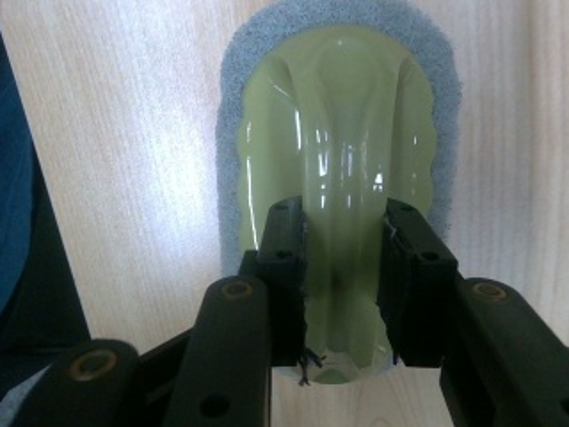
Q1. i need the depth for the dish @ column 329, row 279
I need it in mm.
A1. not in the image

Q2. Say how far the spot at pixel column 374, row 390 is from the spot at pixel column 184, row 258. I need it in mm.
A2. 110 mm

Q3. Estimate the true distance between the spot at pixel column 191, row 180 and the green scrubber @ column 344, row 134. I need it in mm.
A3. 86 mm

